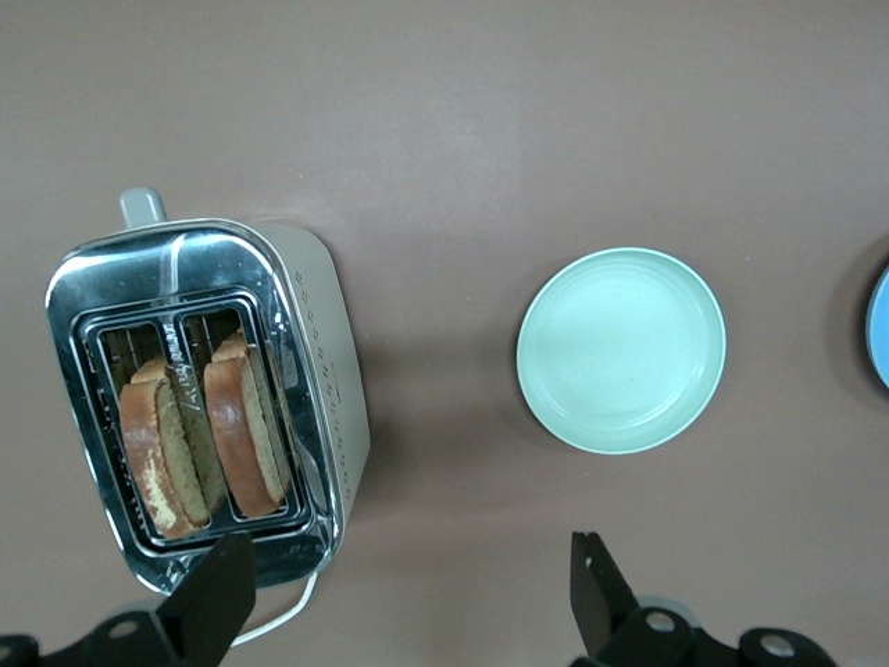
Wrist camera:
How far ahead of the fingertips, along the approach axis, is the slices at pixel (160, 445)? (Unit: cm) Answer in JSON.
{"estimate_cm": 13.6}
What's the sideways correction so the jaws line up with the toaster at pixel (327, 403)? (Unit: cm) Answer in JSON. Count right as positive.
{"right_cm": -7.2}
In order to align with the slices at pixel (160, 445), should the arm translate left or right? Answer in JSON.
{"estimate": "left"}
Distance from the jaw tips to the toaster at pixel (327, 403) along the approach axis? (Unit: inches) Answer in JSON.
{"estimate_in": 7.7}
